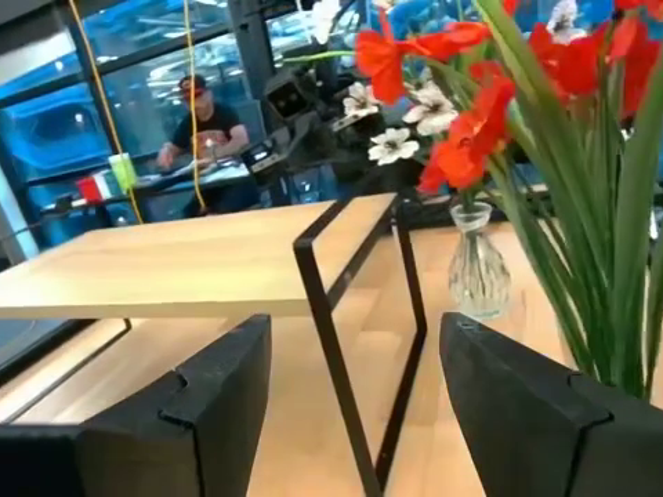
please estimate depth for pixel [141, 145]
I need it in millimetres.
3621 millimetres.
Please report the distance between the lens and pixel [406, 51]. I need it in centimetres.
17.8 centimetres.
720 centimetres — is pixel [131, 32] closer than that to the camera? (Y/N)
Y.
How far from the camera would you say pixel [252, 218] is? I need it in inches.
17.4 inches.
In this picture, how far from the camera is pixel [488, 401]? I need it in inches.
3.3 inches.
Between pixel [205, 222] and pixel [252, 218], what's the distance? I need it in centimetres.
5.9 centimetres.
